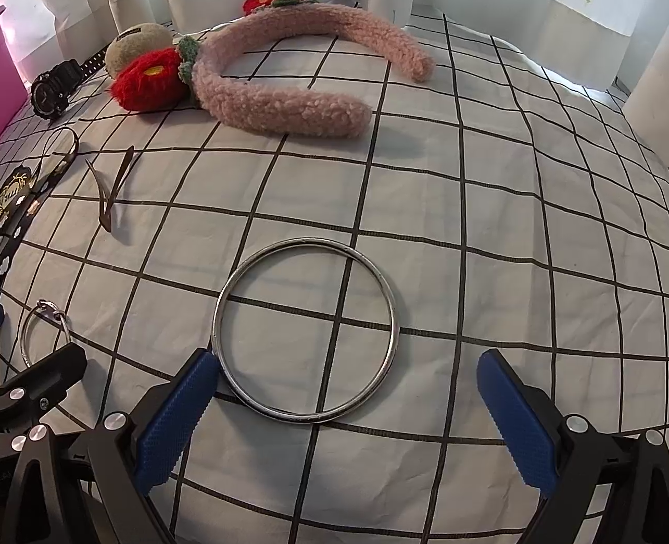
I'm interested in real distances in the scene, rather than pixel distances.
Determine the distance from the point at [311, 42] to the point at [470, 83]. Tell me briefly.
Around 12.8 centimetres.
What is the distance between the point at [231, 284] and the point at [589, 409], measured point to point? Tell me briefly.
Estimated: 16.4 centimetres.
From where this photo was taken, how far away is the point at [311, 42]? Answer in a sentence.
It's about 20.9 centimetres away.
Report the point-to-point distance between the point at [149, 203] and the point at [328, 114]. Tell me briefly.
Best guess: 10.3 centimetres.
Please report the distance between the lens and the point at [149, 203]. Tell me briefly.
About 14.7 centimetres.
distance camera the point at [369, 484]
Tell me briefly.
Roughly 9.3 centimetres from the viewpoint.
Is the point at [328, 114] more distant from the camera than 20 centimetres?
No
